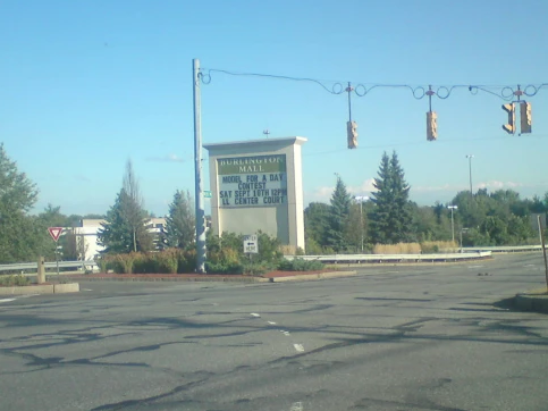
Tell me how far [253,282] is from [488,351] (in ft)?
72.7

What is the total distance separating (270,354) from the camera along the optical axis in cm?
1110

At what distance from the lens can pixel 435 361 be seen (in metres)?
10.3

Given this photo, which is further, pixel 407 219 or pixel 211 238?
pixel 407 219

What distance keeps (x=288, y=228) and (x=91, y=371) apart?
35.3 metres

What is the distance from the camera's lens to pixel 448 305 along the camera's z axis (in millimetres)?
18608

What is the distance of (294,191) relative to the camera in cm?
4441

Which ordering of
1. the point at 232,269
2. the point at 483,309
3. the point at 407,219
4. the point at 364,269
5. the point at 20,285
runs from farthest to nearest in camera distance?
the point at 407,219
the point at 364,269
the point at 232,269
the point at 20,285
the point at 483,309

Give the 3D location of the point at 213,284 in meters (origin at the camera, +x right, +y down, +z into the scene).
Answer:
(-2.73, 3.58, 32.06)

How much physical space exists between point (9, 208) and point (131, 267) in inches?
502

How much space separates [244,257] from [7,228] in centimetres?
1850

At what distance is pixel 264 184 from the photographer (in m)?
44.9

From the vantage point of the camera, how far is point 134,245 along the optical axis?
6419cm

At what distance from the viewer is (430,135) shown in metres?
24.1

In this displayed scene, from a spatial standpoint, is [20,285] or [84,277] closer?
[20,285]

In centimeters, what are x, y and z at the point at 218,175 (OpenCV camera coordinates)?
(-358, -192, 4563)

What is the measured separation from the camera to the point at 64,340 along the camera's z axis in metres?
13.1

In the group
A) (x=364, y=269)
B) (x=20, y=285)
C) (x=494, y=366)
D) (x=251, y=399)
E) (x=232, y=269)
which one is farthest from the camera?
(x=364, y=269)

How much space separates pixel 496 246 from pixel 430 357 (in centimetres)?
6814

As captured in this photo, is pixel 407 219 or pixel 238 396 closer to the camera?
pixel 238 396

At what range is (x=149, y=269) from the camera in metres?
40.0

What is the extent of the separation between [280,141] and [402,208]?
3408cm

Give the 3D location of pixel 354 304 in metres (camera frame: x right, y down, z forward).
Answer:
(2.18, 2.69, 19.19)
